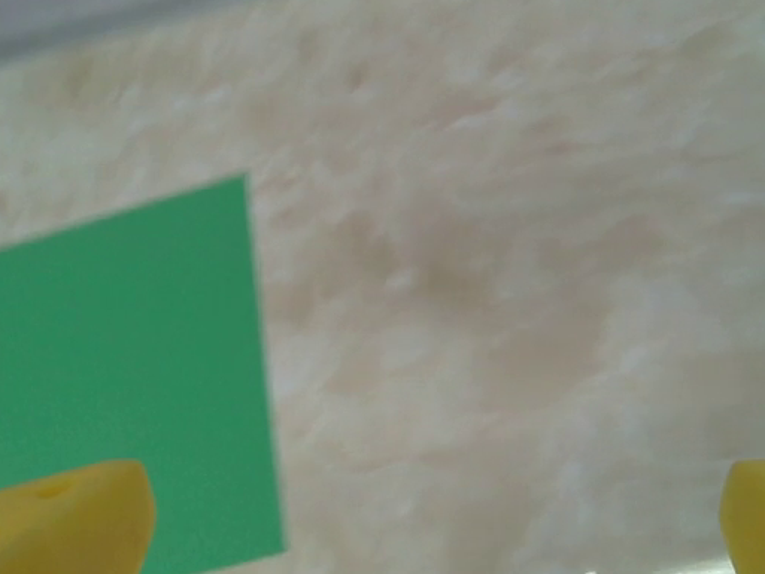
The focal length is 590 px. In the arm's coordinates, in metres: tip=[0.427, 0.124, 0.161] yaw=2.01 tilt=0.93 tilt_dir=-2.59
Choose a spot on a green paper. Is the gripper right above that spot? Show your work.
Green paper: pixel (111, 334)
Going straight down, the gripper lands at: (492, 531)
Error right in the picture ≈ -0.177 m
Error up in the picture ≈ 0.086 m
Picture right, in the arm's axes = (cos(yaw), sin(yaw)) = (cos(2.01), sin(2.01)) = (-0.425, 0.905)
Picture up, in the arm's axes = (-sin(yaw), cos(yaw)) = (-0.905, -0.425)
Move = error right * picture right + error up * picture up = -0.177 * (-0.425, 0.905) + 0.086 * (-0.905, -0.425) = (-0.003, -0.197) m
Target = tip + move = (0.427, 0.124) + (-0.003, -0.197) = (0.424, -0.073) m
Distance to move = sqrt((-0.003)^2 + (-0.197)^2) = 0.197 m
Lined up (within 0.02 m)? 0.197 >= 0.02, so no
